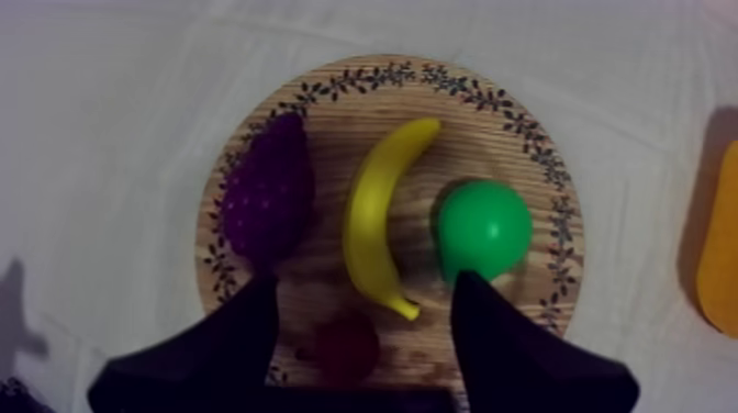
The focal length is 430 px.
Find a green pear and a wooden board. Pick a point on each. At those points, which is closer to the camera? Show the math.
Green pear: pixel (484, 224), depth ≈ 26.7 cm
Wooden board: pixel (373, 75), depth ≈ 32.7 cm
Depths: 26.7 < 32.7
Closer: green pear
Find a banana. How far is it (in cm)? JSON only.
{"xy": [379, 220], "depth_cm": 29.3}
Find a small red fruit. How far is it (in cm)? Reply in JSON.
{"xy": [346, 345], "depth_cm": 28.4}
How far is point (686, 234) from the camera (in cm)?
32.1
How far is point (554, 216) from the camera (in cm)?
31.4
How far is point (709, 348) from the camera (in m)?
0.31
